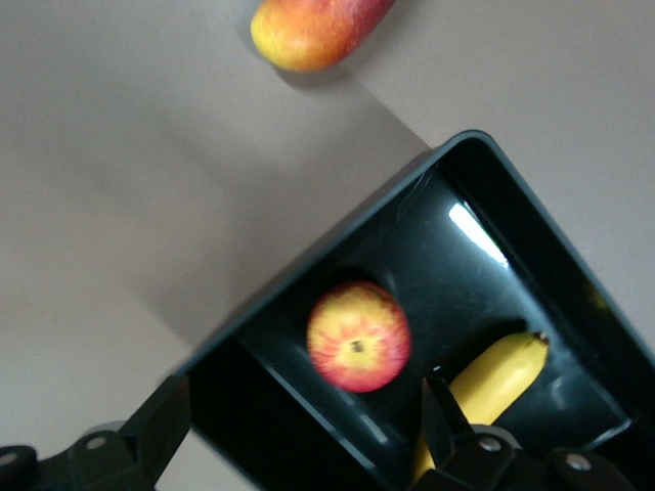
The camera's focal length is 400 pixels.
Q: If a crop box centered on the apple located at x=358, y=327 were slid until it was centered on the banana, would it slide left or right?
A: Right.
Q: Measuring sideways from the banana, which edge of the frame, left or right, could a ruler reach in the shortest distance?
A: Right.
